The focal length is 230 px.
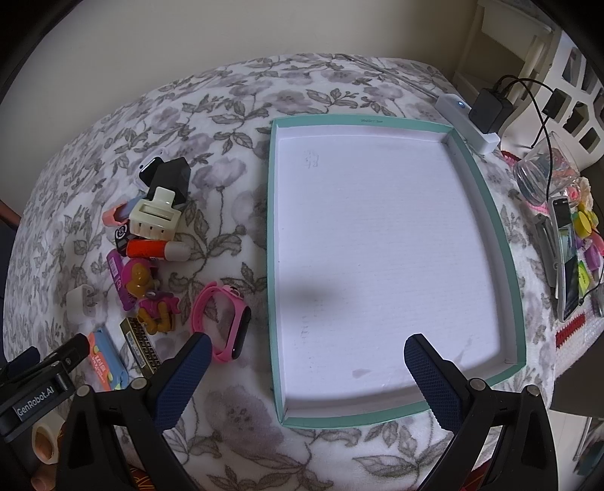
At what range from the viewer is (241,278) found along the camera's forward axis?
19.9 centimetres

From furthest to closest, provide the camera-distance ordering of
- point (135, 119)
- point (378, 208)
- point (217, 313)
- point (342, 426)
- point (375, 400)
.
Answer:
point (135, 119)
point (378, 208)
point (217, 313)
point (375, 400)
point (342, 426)

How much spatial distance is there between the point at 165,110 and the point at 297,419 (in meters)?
0.48

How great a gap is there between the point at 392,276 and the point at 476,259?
0.10m

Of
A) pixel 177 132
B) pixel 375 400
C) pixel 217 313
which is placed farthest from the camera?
pixel 177 132

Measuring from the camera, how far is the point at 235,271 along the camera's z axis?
0.20 metres

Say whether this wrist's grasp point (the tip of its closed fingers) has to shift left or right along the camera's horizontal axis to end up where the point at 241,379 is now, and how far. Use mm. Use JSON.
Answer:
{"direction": "left", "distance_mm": 55}

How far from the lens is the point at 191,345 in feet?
0.29

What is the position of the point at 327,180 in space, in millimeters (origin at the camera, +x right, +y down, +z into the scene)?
(22, -86, 222)

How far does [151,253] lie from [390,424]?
0.27 metres

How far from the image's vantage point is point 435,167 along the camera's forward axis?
22.6cm

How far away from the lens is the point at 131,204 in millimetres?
192

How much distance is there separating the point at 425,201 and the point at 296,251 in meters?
0.14

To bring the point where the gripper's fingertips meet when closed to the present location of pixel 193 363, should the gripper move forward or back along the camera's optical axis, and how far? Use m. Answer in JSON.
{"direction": "back", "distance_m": 0.045}

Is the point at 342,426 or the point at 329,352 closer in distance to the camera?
the point at 342,426

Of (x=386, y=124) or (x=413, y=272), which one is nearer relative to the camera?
(x=413, y=272)

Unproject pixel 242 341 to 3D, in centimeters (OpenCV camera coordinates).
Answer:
(-5.1, 6.0, 17.4)

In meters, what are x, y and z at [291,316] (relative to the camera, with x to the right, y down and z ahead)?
(-0.012, 0.041, 0.185)

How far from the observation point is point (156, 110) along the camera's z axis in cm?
30.0

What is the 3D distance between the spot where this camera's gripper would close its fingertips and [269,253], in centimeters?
7.1

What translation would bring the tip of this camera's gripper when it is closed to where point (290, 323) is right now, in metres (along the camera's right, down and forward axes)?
(-0.014, 0.010, 0.054)

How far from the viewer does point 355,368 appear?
0.17 metres

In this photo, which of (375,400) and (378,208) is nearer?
(375,400)

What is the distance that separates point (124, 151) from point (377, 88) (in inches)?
17.20

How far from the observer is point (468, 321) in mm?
174

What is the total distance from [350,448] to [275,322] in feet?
0.42

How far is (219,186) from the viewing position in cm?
23.0
